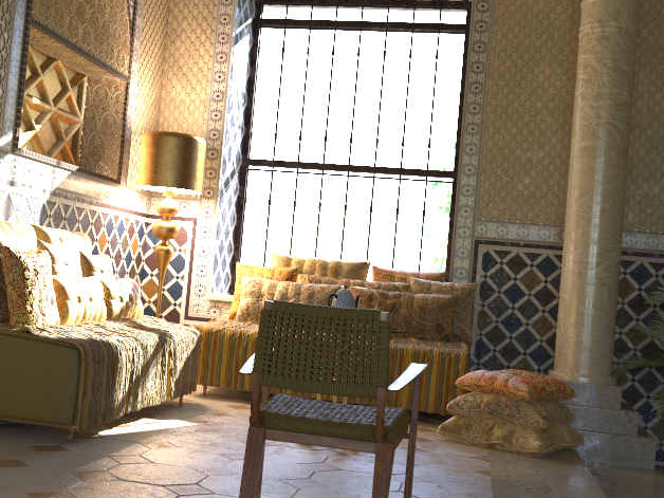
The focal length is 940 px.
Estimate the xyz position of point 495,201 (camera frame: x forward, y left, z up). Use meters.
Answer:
(10.74, -1.84, 0.54)

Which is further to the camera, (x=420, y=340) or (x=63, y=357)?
(x=420, y=340)

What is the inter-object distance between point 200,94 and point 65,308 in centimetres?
459

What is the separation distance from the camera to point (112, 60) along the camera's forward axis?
9.83 m

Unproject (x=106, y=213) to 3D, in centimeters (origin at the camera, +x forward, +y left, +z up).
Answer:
(1002, 245, 39)

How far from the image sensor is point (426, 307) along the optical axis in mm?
10034

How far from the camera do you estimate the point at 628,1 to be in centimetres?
974

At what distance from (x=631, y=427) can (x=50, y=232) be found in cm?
584

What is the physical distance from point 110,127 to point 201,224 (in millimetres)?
1736

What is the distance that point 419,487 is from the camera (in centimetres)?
631

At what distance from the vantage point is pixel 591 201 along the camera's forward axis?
9.68 meters

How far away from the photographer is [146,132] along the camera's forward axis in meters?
10.3

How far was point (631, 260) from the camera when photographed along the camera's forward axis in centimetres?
1048

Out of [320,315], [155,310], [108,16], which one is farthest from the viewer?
[155,310]

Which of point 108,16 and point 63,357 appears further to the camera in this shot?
point 108,16

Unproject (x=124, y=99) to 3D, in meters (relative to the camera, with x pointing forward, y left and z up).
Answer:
(10.28, 2.31, 1.66)

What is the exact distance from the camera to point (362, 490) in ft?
19.9

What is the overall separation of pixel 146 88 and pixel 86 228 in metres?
2.19

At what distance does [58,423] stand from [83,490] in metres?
1.35

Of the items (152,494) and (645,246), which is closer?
(152,494)

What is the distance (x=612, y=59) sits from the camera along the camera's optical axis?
971 cm

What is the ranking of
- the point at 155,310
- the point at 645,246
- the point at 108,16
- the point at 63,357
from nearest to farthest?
the point at 63,357 < the point at 108,16 < the point at 645,246 < the point at 155,310

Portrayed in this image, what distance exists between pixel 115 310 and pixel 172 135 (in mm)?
2529
